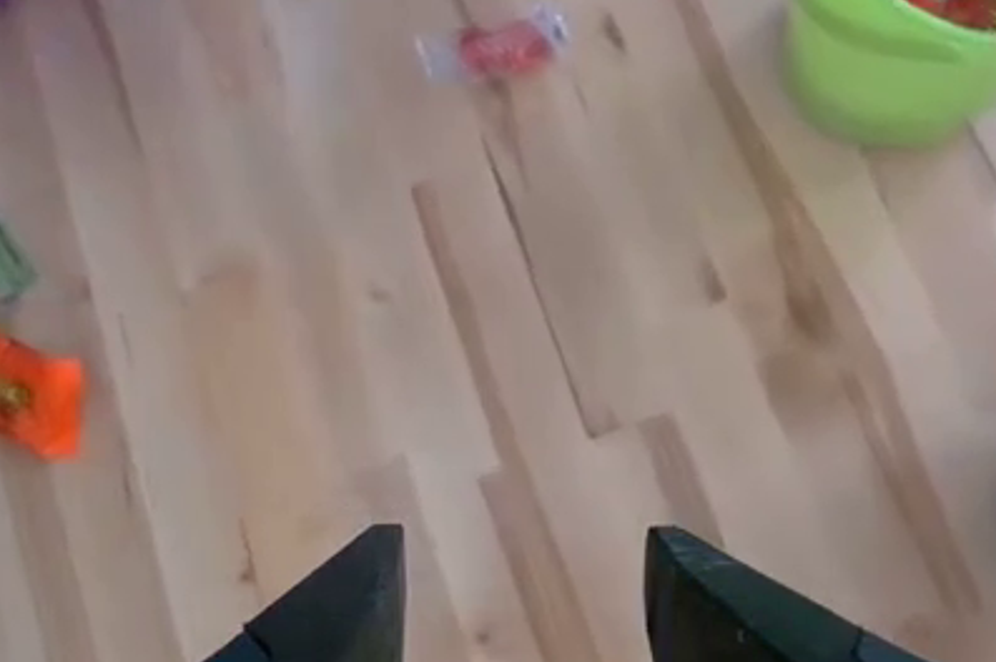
1. Is the orange candy at pixel [11, 387] leftwards compared to the claw?
yes
2. What lateral and vertical jog brings the TCP onto the line toward the round green cup? (Unit: cm) Just the number. Count right and up as positive.
16.3, 7.8
3. Distance, please: fingertips to the red candy wrapper at pixel [503, 51]. (Unit: cm) Just the number.
38.8
4. how far ahead of the gripper tips is the orange candy at pixel [11, 387] along its axis
(Unit: cm) Just the number.
29.4
5. Please estimate how far the round green cup lies ahead of the gripper tips along its pointing axis. (Unit: cm) Just the number.
26.2
